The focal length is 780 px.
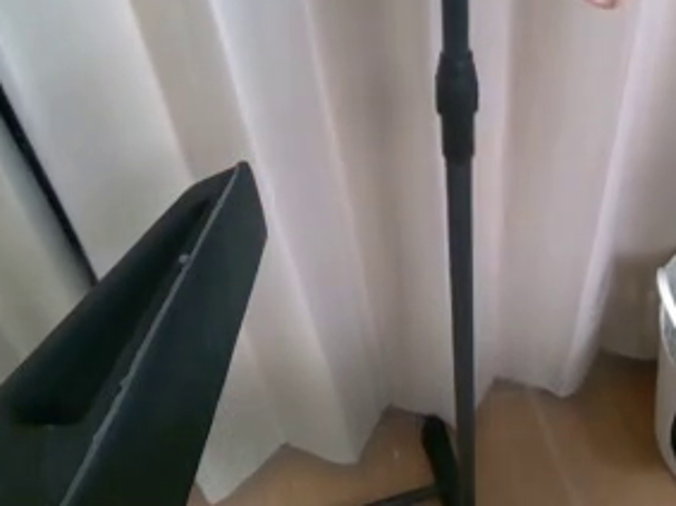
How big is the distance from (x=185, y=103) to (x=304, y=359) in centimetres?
38.8

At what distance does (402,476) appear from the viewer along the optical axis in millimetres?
1240

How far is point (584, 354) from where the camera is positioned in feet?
3.920

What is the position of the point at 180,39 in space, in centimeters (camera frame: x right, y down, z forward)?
(-13.4, -18.9, 72.4)

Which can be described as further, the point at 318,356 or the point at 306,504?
the point at 306,504

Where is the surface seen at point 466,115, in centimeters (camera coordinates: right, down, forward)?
(9.9, -10.6, 59.2)

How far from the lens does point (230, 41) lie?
70.5 centimetres

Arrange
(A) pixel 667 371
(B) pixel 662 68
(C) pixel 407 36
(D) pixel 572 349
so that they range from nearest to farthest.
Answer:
(C) pixel 407 36
(B) pixel 662 68
(A) pixel 667 371
(D) pixel 572 349

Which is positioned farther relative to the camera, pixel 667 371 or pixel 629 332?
pixel 629 332

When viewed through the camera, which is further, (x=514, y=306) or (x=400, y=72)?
(x=514, y=306)

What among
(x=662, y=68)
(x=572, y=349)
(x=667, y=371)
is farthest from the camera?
(x=572, y=349)

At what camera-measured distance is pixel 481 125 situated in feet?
2.971

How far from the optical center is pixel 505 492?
1.198 meters

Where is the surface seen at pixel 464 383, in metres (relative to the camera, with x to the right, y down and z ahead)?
(0.139, 0.141, 0.855)

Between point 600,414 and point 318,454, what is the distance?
45.9 cm

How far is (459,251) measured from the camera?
27.76 inches

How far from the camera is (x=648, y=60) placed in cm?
83.7

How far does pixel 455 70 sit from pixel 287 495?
0.858 m

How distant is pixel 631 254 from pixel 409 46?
0.554 meters

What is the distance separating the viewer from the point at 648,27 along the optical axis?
0.787 m

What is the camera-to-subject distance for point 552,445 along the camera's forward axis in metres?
1.240

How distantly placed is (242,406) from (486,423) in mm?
403

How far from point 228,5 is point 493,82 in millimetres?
324
